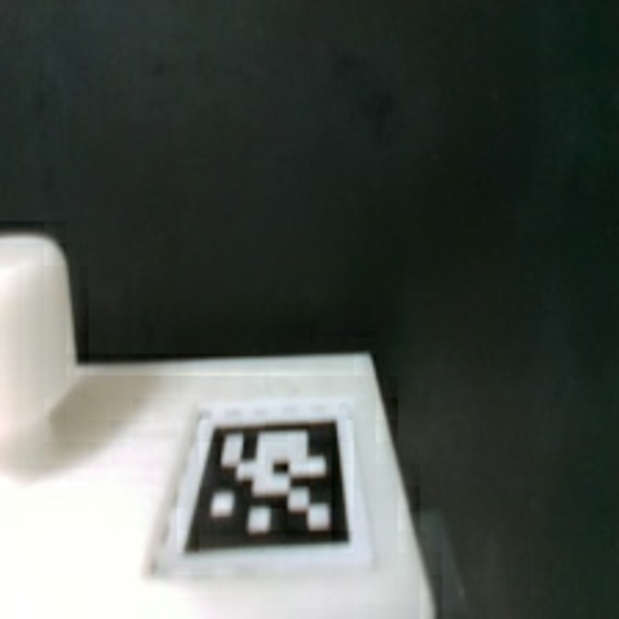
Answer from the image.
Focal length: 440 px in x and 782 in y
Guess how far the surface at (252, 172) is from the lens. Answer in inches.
Roughly 4.1 in.

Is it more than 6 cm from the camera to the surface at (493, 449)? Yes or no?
Yes.

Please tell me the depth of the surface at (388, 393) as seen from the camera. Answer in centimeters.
11.3 cm from the camera.

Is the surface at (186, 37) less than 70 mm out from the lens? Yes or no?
No.

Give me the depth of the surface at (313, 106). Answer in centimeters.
Close to 10.1 cm.

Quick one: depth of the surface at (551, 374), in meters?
Around 0.114 m.

